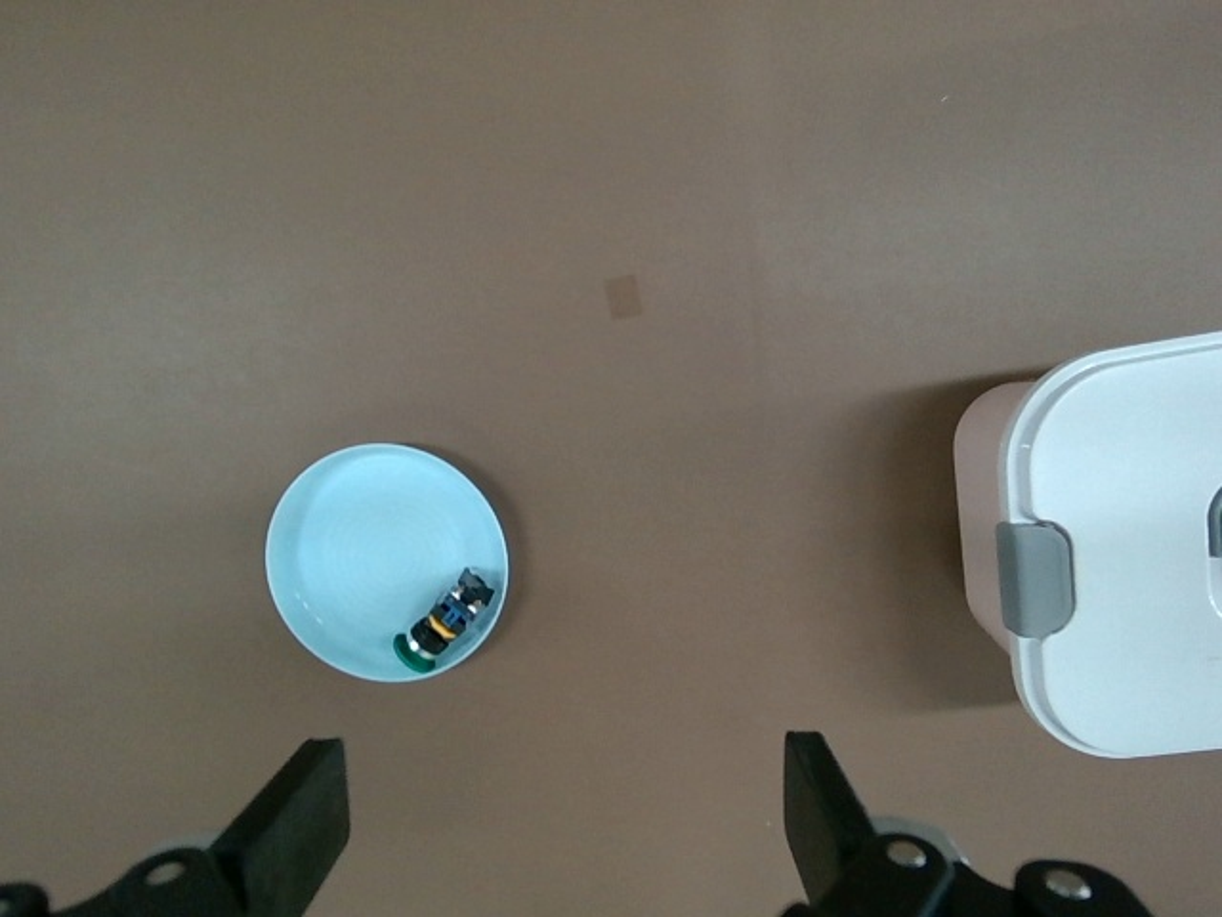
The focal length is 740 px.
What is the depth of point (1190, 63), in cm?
51.0
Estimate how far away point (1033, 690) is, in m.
0.424
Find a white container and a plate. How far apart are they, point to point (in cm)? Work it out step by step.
White container: pixel (1089, 467), depth ≈ 39.8 cm
Plate: pixel (375, 530), depth ≈ 56.7 cm
Difference in the image plane ≈ 44.4 cm
Depth difference = 56.7 - 39.8 = 16.9 cm
Straight-line distance = √(difference in the image plane² + depth difference²) = √(44.4² + 16.9²) = 47.5 cm
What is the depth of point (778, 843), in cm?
59.8
